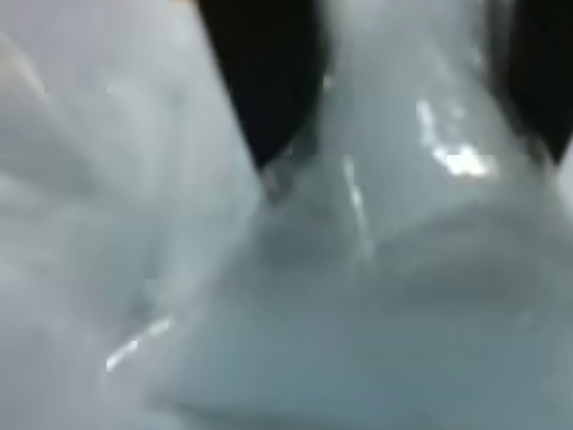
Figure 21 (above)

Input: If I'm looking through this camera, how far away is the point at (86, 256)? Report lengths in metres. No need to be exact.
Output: 0.12
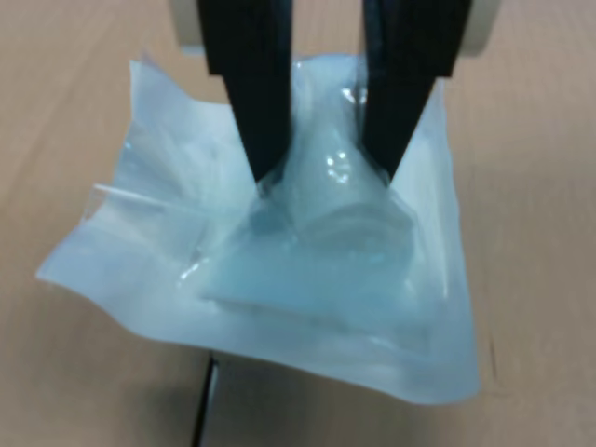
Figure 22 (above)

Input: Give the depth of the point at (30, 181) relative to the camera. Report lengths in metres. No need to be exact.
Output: 0.19
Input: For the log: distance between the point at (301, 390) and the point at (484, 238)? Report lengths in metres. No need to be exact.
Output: 0.07
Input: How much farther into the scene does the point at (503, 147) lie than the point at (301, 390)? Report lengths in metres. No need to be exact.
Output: 0.06
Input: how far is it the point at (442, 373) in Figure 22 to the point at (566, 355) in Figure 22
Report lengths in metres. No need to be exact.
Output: 0.04
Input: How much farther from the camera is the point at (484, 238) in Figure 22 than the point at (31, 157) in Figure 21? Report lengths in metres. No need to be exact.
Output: 0.05
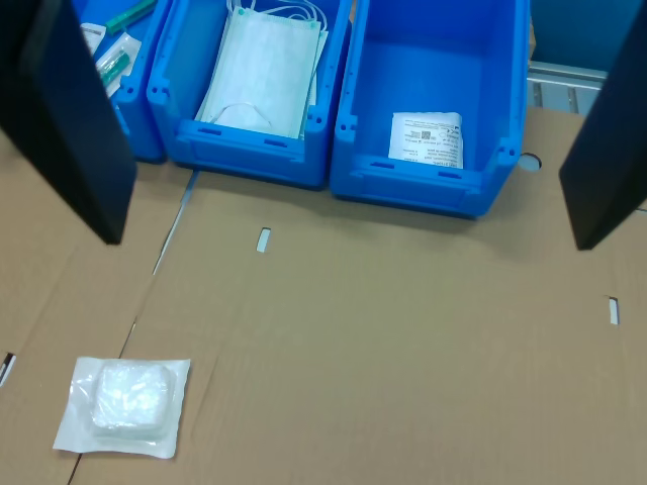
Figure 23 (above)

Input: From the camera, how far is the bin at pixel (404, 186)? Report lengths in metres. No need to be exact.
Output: 0.56
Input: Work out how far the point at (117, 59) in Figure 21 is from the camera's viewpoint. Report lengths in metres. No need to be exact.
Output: 0.13
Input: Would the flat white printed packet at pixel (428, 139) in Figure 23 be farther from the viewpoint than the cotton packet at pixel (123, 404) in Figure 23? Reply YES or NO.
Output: YES.
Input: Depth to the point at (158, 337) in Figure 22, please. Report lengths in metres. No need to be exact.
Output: 0.14
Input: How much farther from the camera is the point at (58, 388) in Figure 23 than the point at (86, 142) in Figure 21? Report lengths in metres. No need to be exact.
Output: 0.35
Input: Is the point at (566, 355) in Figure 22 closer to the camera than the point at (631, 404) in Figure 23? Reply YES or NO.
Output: YES.
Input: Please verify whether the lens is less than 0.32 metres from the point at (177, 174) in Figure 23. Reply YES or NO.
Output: NO.
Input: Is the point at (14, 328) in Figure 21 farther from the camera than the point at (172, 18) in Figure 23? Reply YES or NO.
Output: NO.
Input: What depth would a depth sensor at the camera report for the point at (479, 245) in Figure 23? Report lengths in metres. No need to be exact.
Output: 0.58
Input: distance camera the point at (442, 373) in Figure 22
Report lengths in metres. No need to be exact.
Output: 0.13
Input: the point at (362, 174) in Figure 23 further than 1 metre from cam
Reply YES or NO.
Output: NO.
